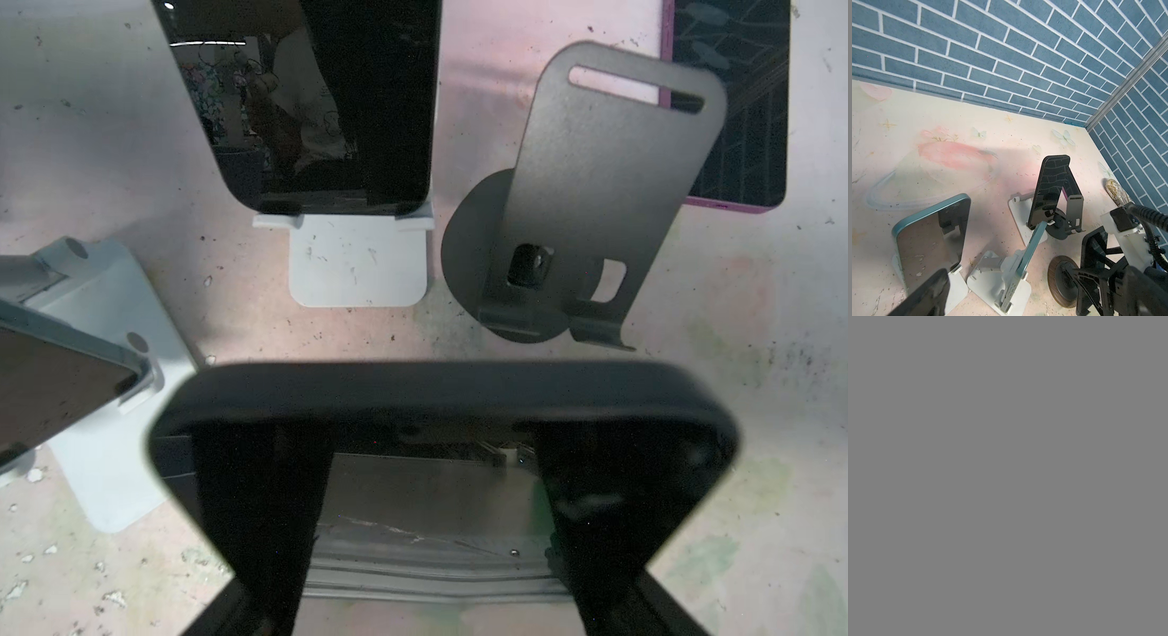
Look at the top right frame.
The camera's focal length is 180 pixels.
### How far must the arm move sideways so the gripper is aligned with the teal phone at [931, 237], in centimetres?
left by 10.3 centimetres

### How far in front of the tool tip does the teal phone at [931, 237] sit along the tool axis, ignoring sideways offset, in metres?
0.073 metres

